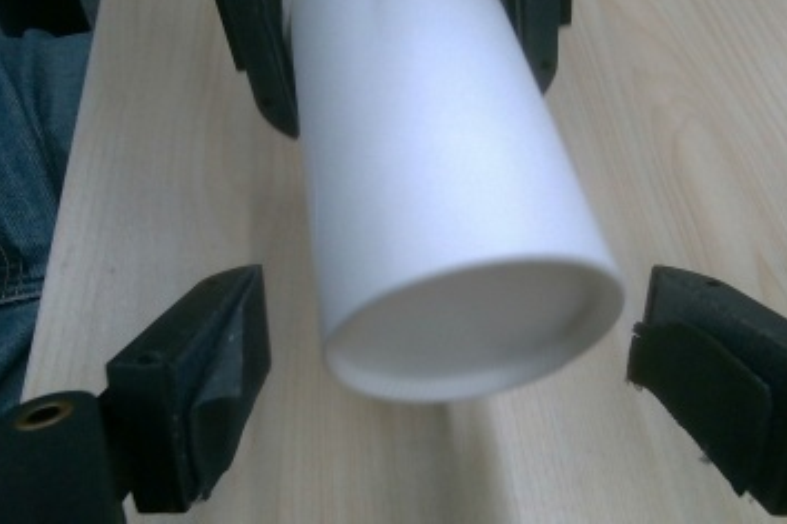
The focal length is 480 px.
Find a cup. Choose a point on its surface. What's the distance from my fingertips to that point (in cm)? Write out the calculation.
Where the fingertips would meet: pixel (446, 294), depth ≈ 11.2 cm
Cup: pixel (461, 214), depth ≈ 7.7 cm
Forward = object depth − fingertip depth = 7.7 − 11.2 = -3.5 cm
Right of the fingertips ≈ 0.0 cm
Down from the fingertips ≈ -1.5 cm
Straight-line distance = √(forward² + right² + down²) = √((-3.5)² + 0.0² + (-1.5)²) = 3.8 cm
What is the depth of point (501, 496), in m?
0.14
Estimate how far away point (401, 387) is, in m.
0.10
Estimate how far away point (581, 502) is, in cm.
14.4
